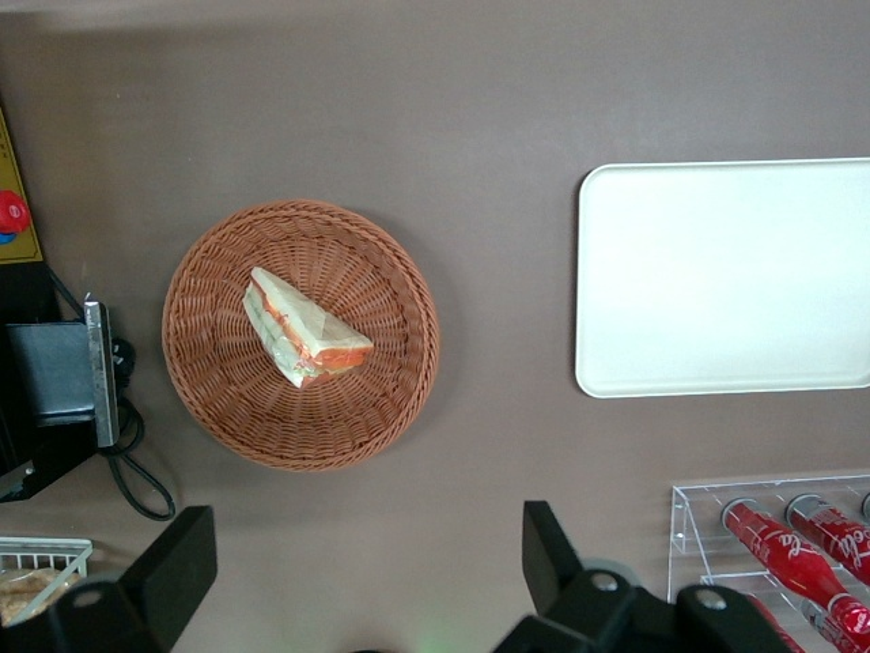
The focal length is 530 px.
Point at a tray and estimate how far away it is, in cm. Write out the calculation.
Pixel: (721, 279)
Edges: (719, 161), (725, 393)
Size in the image = √((725 - 719)² + (393 - 161)²) = 232 px
Actual size ≈ 27.1 cm
Depth = focal length · actual size / size in the image = 530 · 27.1 / 232 = 61.9 cm
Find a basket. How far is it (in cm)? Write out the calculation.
Pixel: (216, 395)
Edges: (162, 335), (439, 335)
Size in the image = 439 - 162 = 277 px
Actual size ≈ 29.3 cm
Depth = focal length · actual size / size in the image = 530 · 29.3 / 277 = 56.1 cm
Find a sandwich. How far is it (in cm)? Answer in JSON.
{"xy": [301, 332], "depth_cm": 49.6}
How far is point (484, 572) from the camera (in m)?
0.685
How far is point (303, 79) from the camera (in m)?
0.560
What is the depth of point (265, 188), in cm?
58.1
